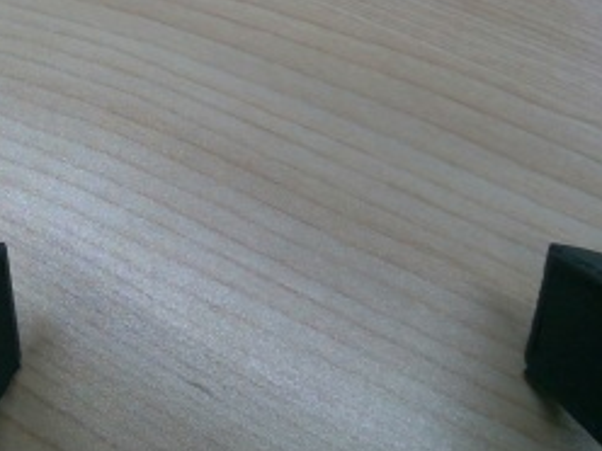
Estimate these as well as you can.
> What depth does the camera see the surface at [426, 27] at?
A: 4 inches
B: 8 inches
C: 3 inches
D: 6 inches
D: 6 inches
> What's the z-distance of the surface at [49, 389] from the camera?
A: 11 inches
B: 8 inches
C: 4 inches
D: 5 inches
C: 4 inches
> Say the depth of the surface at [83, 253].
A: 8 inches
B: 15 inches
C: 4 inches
C: 4 inches
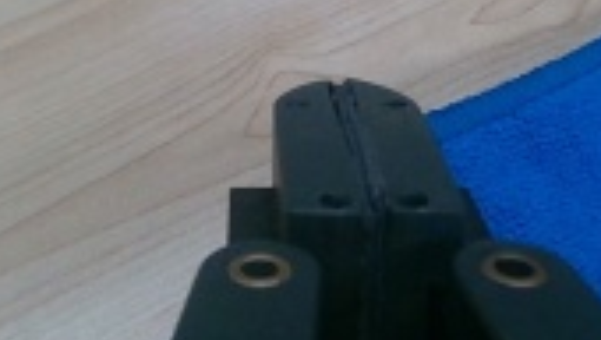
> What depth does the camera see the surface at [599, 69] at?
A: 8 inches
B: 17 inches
A: 8 inches
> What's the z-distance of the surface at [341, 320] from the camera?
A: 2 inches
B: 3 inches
B: 3 inches
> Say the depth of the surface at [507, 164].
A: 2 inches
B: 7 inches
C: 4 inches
B: 7 inches
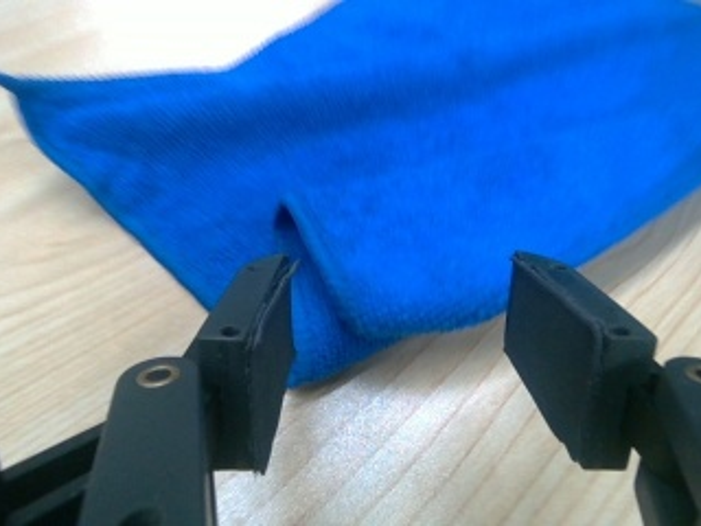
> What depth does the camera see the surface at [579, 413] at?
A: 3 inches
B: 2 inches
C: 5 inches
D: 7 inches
A: 3 inches
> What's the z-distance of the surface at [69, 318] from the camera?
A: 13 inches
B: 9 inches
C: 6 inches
C: 6 inches
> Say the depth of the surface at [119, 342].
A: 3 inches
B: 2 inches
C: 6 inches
C: 6 inches
